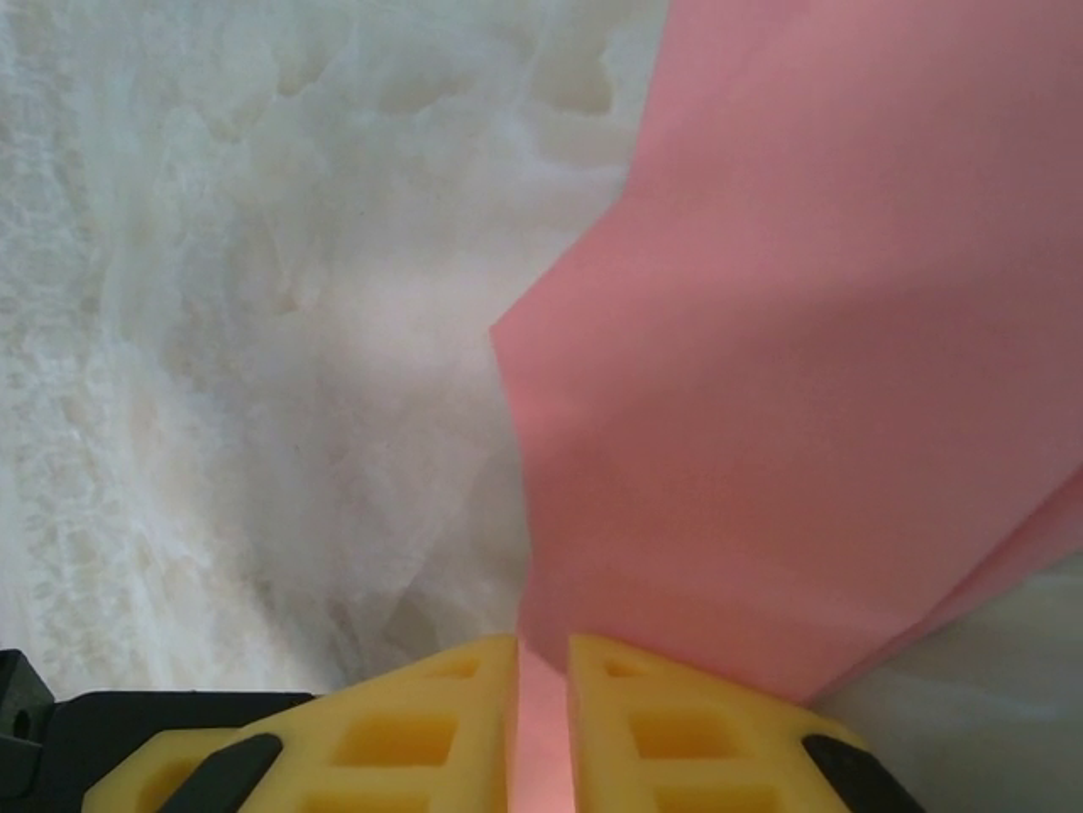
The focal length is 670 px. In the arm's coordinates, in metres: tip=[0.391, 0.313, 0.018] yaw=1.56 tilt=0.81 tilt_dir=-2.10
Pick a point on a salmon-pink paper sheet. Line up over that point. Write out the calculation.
Salmon-pink paper sheet: pixel (796, 380)
Spot straight below the gripper: (579, 648)
Error right in the image ≈ 0.032 m
Error up in the image ≈ 0.040 m
Image right, in the arm's axes = (cos(yaw), sin(yaw)) = (cos(1.56), sin(1.56)) = (0.011, 1.000)
Image up, in the arm's axes = (-sin(yaw), cos(yaw)) = (-1.000, 0.011)
Move = error right × image right + error up × image up = 0.032 × (0.011, 1.000) + 0.040 × (-1.000, 0.011) = (-0.040, 0.032) m
Goal = tip + move = (0.391, 0.313) + (-0.040, 0.032) = (0.351, 0.345) m
Distance to move = √((-0.040)² + 0.032²) = 0.051 m
Lined up already (within 0.02 m)? 0.051 ≥ 0.02, so no
